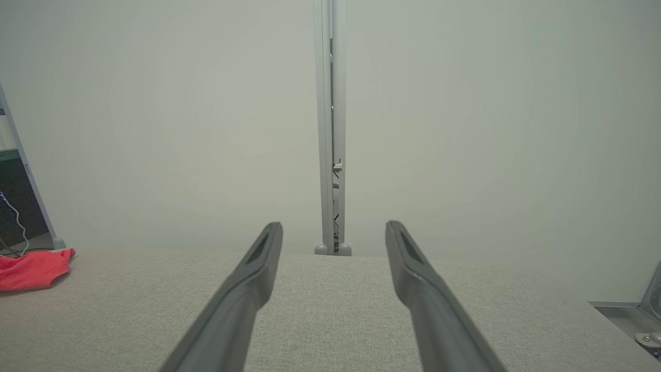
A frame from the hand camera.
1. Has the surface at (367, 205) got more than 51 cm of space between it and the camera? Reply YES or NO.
YES
